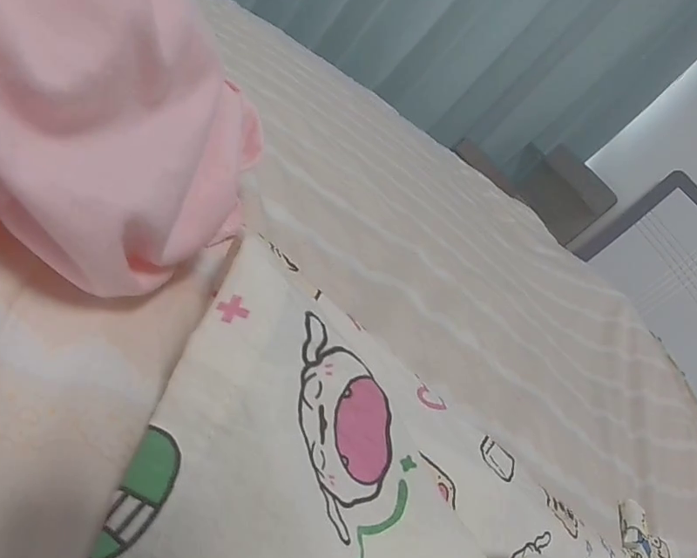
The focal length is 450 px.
[INFO] sensor-to-point [247, 487] distance: 108 mm
[INFO] estimated 3D distance, point [174, 200] to point [585, 476]: 385 mm
[INFO] est. distance point [551, 199] to point [528, 298]: 1004 mm
[INFO] nearer of point [551, 199] and point [174, 200]: point [174, 200]
[INFO] direct distance point [477, 108]–point [247, 487]: 1549 mm
[INFO] camera distance difference point [477, 108] vs point [585, 476]: 1118 mm
[INFO] point [528, 298] observed depth: 613 mm
[INFO] point [215, 90] depth value: 145 mm
